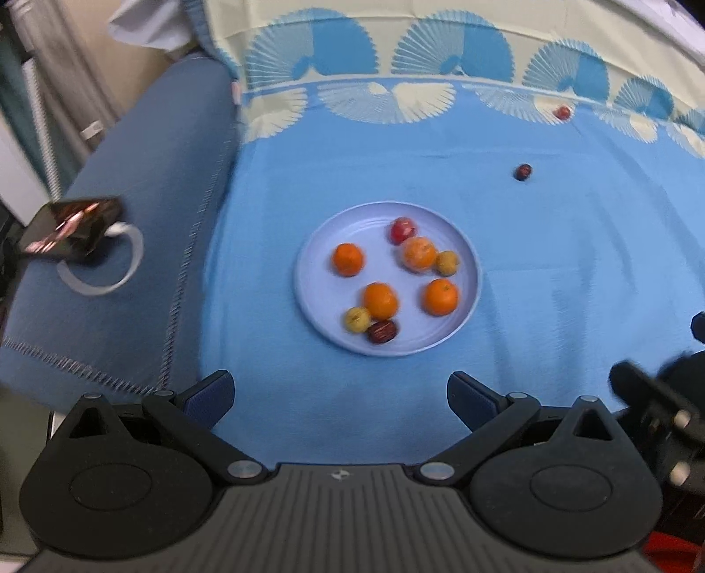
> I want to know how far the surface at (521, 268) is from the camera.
34.8 cm
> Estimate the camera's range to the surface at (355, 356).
32.2 cm
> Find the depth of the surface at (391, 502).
5.1 cm
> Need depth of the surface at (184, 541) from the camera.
3.7 cm
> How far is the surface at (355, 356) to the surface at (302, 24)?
59.5 cm
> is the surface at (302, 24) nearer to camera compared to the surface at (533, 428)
no
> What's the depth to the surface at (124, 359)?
23.8 cm
